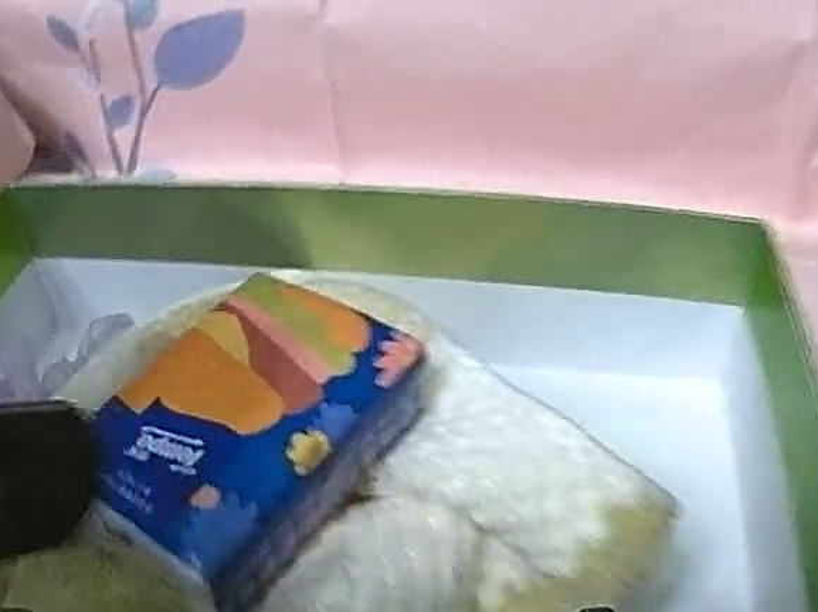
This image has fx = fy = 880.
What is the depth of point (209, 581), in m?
0.157
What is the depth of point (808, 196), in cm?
38.3
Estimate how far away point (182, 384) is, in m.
0.185
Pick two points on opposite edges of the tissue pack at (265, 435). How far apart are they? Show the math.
Actual span ≈ 5.3 cm
Opposite edges: (165, 345), (342, 505)
Apparent span = √((342 − 165)² + (505 − 345)²) = 239 px
